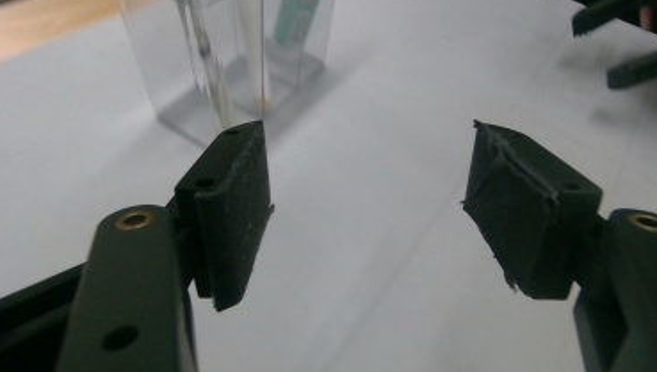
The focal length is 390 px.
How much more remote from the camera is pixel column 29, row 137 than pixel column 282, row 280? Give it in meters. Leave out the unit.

0.036

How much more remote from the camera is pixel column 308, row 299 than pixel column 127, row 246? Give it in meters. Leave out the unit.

0.127

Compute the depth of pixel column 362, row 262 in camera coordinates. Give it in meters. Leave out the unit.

0.214

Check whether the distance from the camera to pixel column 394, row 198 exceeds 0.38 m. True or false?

False.

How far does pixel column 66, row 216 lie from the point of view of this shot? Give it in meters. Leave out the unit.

0.212

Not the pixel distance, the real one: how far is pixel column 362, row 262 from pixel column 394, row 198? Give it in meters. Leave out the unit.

0.050

